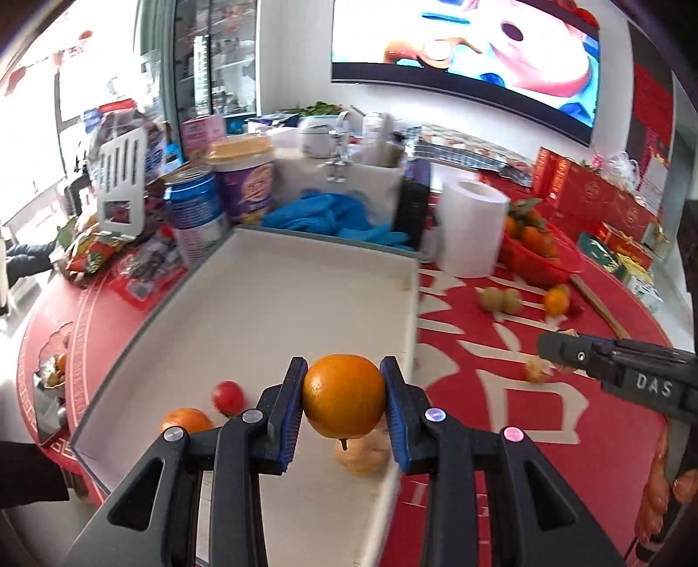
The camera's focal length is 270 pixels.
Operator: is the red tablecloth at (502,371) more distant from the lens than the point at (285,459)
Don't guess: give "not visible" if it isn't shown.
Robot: Yes.
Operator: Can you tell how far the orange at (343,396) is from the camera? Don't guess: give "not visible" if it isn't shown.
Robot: 3.5 inches.
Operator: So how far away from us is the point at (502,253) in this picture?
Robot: 11.9 inches.
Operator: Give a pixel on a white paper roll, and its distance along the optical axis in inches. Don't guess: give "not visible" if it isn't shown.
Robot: (473,227), 9.8 inches
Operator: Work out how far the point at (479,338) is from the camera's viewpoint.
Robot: 8.9 inches.
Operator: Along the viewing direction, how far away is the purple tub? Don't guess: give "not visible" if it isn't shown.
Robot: 10.3 inches.
